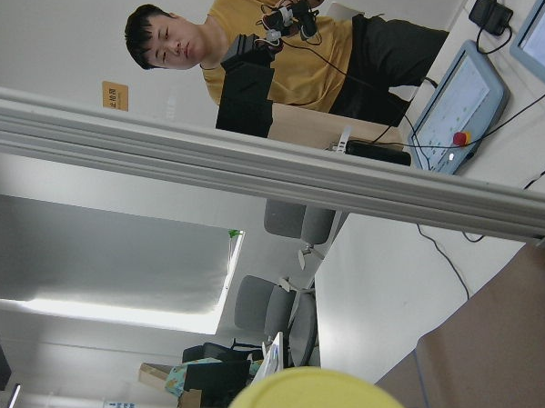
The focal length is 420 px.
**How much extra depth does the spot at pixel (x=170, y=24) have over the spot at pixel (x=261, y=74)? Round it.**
Around 35cm

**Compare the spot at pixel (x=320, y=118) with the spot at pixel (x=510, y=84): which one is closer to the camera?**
The spot at pixel (x=510, y=84)

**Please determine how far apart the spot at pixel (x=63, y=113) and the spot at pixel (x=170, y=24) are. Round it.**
Around 114cm

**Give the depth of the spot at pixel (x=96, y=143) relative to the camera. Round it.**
Around 42cm

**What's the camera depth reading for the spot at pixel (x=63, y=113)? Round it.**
Around 40cm

